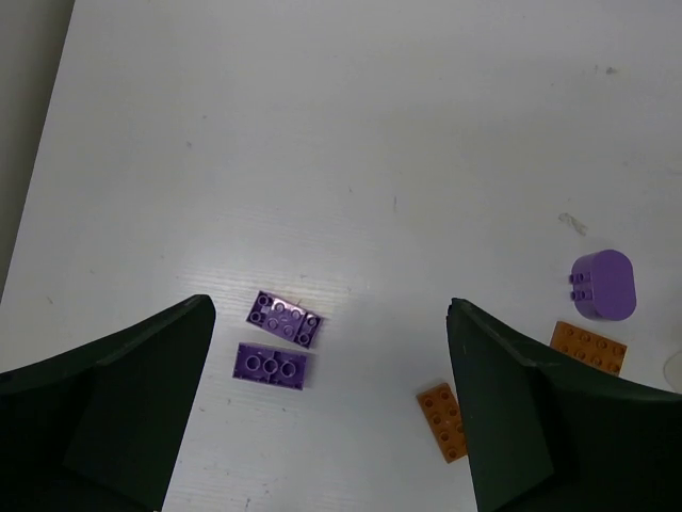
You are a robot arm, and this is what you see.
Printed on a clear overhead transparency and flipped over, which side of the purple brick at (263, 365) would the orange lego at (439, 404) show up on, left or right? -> left
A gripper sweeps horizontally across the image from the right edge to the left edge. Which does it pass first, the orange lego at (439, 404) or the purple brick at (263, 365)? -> the orange lego
